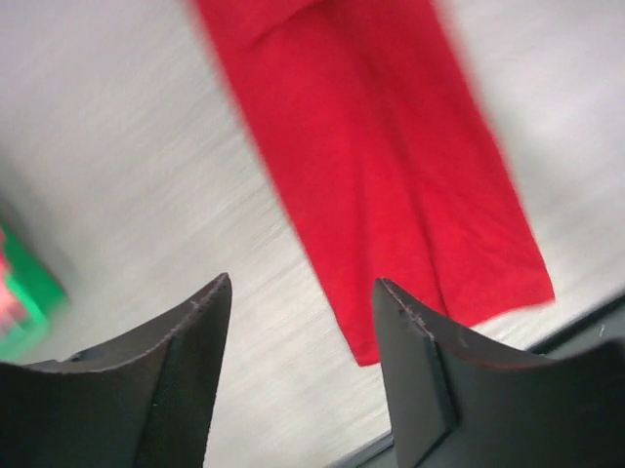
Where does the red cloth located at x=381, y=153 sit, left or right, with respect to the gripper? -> right
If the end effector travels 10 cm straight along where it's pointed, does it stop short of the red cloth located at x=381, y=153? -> Yes
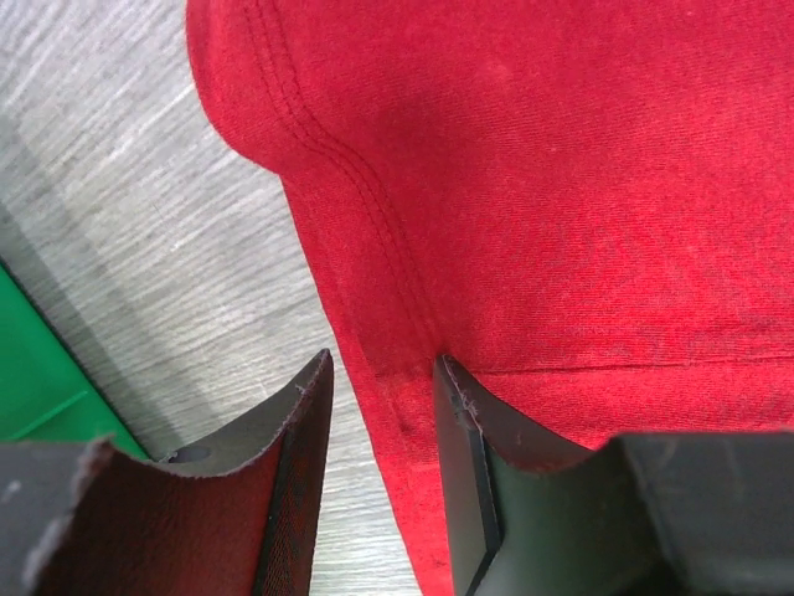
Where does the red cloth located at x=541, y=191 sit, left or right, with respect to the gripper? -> right
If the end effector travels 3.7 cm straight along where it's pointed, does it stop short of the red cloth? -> No
